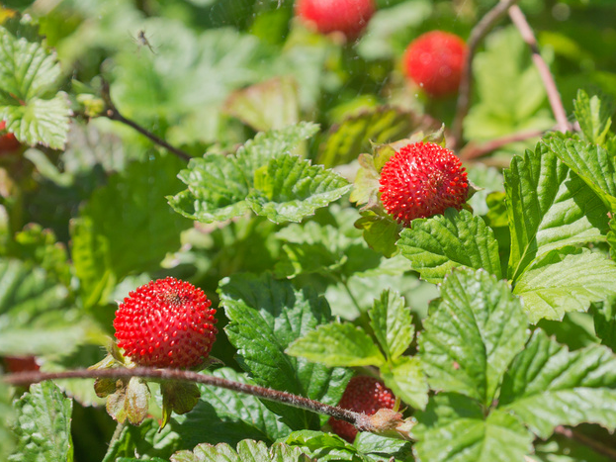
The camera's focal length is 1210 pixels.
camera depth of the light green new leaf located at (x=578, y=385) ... 12.6 cm
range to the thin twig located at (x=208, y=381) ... 13.0 cm
